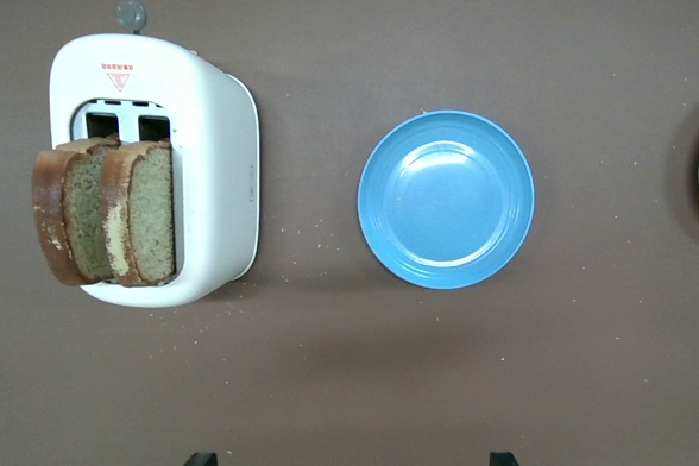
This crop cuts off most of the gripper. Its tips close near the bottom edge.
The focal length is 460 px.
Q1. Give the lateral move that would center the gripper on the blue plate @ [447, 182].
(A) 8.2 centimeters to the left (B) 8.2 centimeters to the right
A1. (B) 8.2 centimeters to the right

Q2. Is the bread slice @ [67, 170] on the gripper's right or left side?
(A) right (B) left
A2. (B) left

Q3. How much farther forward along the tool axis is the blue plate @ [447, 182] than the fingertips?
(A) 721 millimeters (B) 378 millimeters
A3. (B) 378 millimeters

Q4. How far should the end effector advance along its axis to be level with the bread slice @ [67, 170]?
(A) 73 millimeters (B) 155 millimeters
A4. (B) 155 millimeters

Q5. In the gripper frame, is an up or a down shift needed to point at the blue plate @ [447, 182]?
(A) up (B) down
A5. (A) up

